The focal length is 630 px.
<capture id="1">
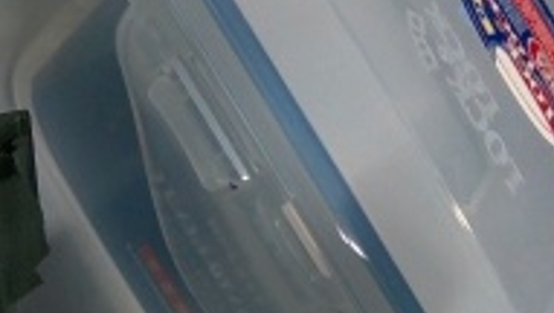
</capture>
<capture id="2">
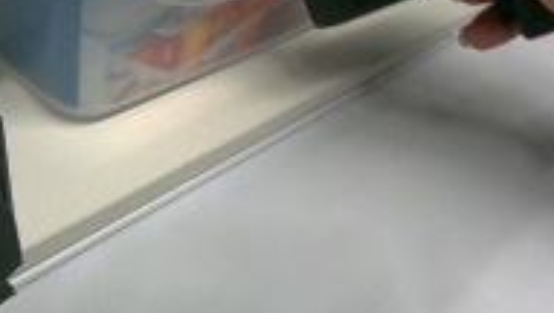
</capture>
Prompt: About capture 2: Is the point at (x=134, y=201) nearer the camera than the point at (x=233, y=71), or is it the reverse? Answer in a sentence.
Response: The point at (x=134, y=201) is closer.

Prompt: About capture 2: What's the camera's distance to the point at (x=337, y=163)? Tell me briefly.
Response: Depth: 24.7 centimetres.

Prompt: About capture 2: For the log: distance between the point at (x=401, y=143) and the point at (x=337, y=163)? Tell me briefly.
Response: ~3.5 centimetres

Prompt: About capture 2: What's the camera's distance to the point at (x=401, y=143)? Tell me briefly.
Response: About 26.5 centimetres.

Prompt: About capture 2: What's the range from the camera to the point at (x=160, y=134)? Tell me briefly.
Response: Estimated at 21.6 centimetres.

